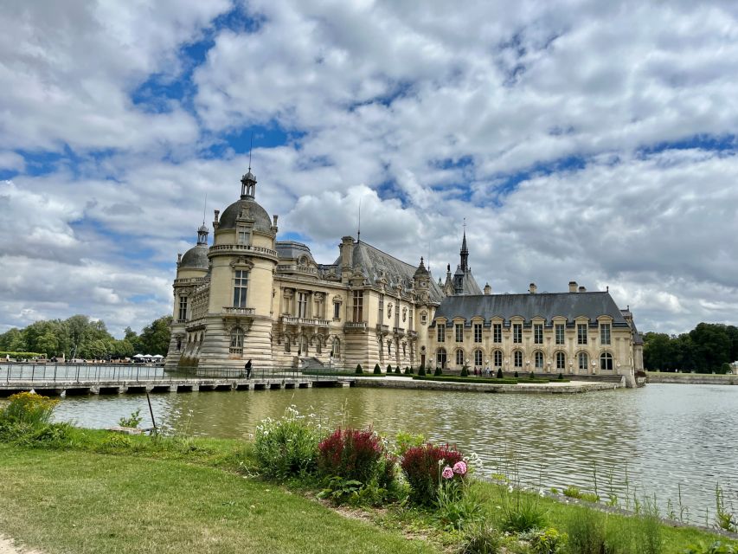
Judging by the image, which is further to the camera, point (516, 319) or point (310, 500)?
point (516, 319)

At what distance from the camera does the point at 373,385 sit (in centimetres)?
4684

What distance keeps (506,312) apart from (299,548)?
2565 inches

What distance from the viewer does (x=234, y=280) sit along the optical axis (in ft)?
162

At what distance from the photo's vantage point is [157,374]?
145 feet

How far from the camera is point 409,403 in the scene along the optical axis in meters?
31.5

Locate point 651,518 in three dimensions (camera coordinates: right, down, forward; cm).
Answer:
(315, 270, 614)

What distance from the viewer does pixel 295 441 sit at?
10562 millimetres

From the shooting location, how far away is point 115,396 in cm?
3241

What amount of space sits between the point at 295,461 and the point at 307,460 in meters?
0.30

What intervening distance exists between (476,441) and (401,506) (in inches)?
393

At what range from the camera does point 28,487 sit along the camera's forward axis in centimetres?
898

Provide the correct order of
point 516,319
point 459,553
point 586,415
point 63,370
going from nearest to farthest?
point 459,553, point 586,415, point 63,370, point 516,319

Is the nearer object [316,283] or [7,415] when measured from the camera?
[7,415]

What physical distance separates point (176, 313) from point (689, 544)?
213 feet

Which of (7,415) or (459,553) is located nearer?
(459,553)

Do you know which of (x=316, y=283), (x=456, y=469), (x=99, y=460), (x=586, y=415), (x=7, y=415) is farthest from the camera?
(x=316, y=283)

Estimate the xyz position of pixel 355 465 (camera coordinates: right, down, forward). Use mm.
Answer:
(-239, 3250, 9500)

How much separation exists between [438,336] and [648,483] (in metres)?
59.9

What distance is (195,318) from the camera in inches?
2382

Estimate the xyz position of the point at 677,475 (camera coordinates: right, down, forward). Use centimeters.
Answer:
(768, 495, 1371)

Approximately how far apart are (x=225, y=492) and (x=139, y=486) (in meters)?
1.50

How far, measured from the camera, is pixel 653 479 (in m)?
13.2
